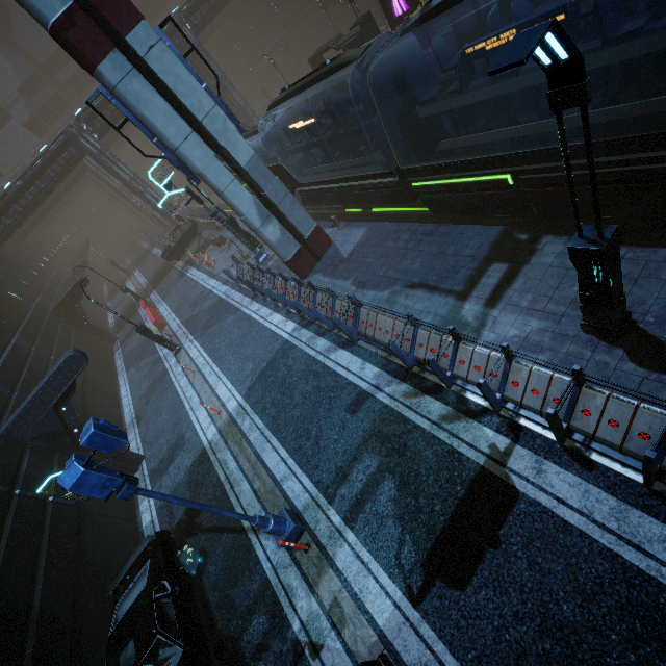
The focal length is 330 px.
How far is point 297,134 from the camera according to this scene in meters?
13.9

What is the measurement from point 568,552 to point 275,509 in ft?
21.6

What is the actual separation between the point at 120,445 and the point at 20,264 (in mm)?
38830

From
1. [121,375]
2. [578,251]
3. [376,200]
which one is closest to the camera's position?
[578,251]

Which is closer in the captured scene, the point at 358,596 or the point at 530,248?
the point at 358,596

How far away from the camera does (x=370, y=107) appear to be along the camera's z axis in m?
10.0

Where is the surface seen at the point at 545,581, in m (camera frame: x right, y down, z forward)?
(3.30, 3.84, 5.16)

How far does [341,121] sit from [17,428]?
607 inches

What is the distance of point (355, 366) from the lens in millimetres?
10055

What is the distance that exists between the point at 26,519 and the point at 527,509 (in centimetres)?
1274

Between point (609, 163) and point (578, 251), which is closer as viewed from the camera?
point (578, 251)

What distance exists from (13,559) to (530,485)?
39.4 feet

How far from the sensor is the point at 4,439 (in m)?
11.5

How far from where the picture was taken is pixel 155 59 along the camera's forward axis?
9742 millimetres

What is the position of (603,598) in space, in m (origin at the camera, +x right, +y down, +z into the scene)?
(3.83, 3.77, 4.72)

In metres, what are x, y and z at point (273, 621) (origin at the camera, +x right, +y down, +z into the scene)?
(-1.32, 6.39, 7.37)

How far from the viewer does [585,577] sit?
16.2ft

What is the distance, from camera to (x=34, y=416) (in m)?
11.9

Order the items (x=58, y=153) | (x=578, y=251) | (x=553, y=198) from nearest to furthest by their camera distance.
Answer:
(x=578, y=251), (x=553, y=198), (x=58, y=153)

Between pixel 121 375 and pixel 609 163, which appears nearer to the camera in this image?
pixel 609 163

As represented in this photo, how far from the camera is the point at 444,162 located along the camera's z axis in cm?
908

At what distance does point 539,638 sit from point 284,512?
532 centimetres

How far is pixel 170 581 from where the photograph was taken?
7648 mm
